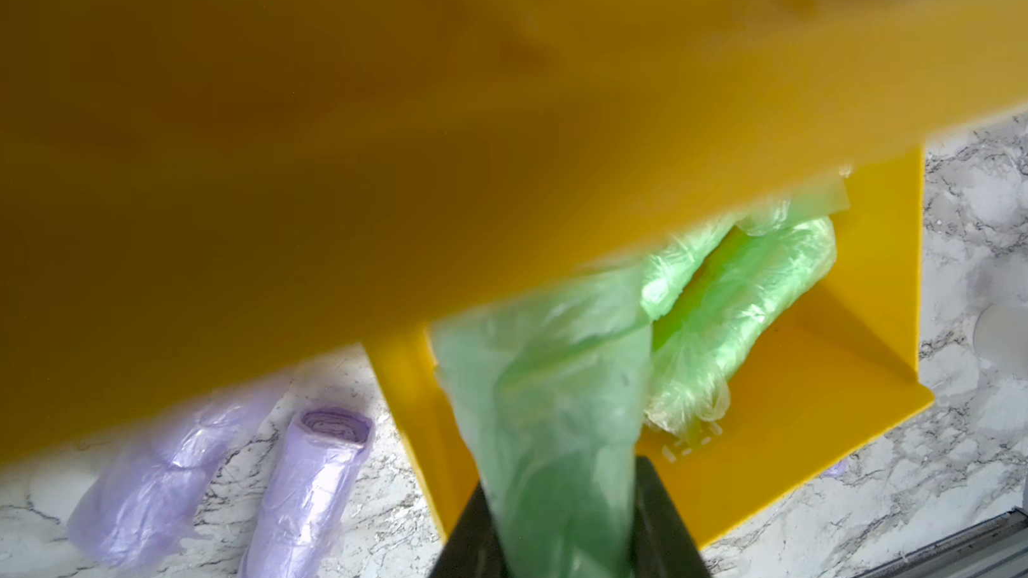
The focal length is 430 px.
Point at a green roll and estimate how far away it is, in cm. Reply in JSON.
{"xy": [760, 271], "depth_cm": 16.5}
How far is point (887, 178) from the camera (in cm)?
16.7
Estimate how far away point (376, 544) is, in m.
0.245
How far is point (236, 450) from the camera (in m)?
0.211
